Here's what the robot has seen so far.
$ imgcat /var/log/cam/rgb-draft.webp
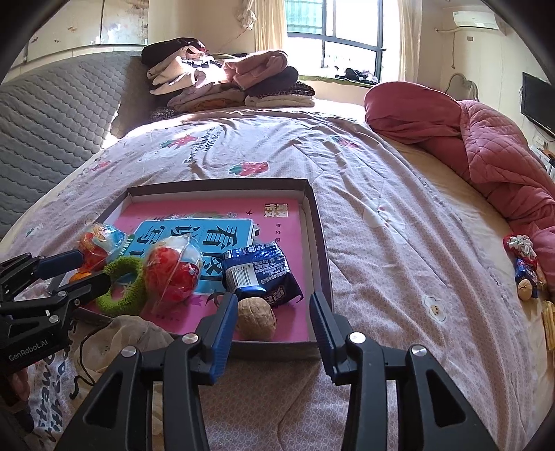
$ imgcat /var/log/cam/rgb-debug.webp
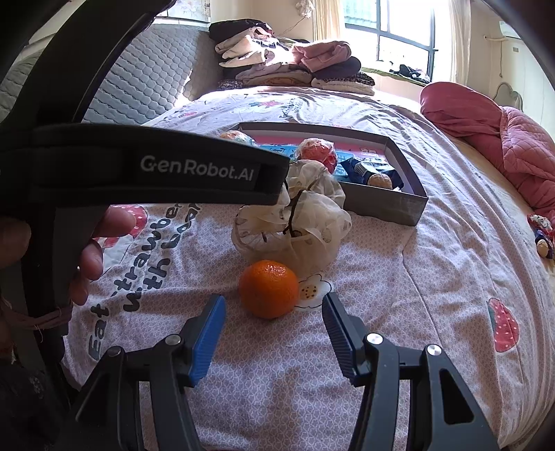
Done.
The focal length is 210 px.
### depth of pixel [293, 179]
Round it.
17 cm.

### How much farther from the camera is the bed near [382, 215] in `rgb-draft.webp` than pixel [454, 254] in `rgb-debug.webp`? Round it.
10 cm.

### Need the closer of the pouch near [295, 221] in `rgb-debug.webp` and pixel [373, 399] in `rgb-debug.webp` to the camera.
Pixel [373, 399] in `rgb-debug.webp`.

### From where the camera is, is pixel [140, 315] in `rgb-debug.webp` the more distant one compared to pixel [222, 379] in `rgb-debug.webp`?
Yes.

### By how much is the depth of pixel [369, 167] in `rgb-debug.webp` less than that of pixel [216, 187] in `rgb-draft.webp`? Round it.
7 cm.

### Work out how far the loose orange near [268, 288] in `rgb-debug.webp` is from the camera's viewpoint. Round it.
13 cm.

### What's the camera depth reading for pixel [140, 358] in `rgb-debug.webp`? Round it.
6 cm.

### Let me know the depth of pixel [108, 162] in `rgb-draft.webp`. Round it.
47 cm.

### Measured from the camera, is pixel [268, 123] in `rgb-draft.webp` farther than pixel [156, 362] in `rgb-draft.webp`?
Yes.

